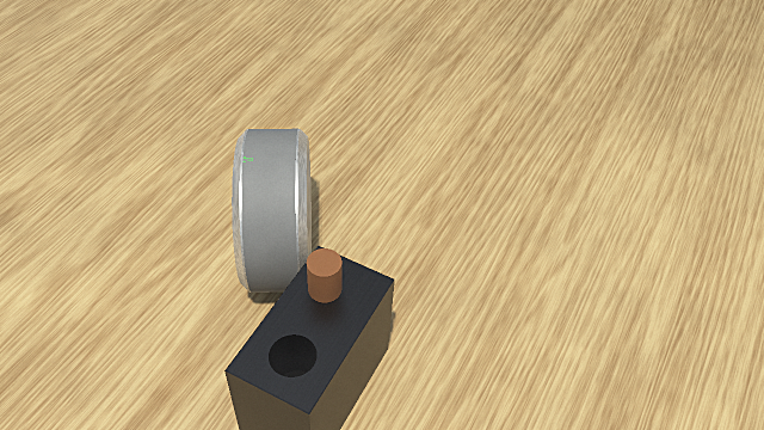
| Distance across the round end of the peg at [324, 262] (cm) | 1.5 |
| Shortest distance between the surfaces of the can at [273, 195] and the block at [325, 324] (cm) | 0.5 |
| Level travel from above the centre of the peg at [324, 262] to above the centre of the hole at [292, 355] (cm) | 3.6 |
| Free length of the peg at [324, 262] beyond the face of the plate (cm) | 1.9 |
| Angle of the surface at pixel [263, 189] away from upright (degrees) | 62 |
